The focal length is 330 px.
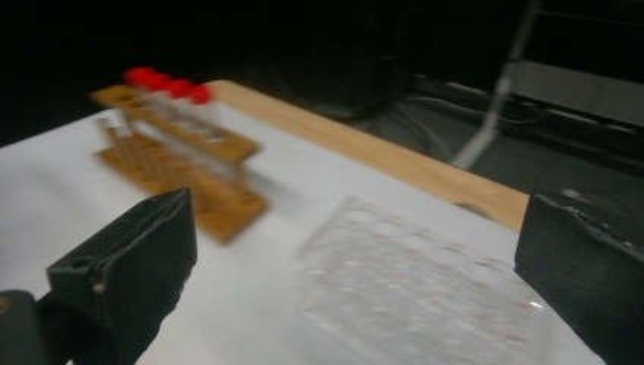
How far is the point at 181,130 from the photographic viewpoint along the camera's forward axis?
0.33 meters

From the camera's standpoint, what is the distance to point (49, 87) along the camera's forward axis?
80.5 cm

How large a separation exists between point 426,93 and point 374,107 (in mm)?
476

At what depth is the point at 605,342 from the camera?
2.60 inches

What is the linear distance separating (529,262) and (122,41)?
3.782 feet

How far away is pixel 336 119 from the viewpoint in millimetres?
1719

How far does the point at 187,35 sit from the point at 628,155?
6.406ft

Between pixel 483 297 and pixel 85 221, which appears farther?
pixel 85 221

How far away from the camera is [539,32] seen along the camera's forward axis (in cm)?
156.0

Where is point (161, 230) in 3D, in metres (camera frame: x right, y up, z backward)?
(-0.035, -0.011, -0.071)

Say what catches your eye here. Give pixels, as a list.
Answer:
- clear plastic rack (426, 304)

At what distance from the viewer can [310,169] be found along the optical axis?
42.0cm

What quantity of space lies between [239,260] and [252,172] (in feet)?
0.45

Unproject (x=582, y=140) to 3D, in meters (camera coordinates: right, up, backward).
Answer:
(1.279, 0.202, -1.605)

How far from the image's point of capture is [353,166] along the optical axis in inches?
16.75

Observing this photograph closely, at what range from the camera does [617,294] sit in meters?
0.06

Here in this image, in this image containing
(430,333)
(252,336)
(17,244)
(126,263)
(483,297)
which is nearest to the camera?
(126,263)
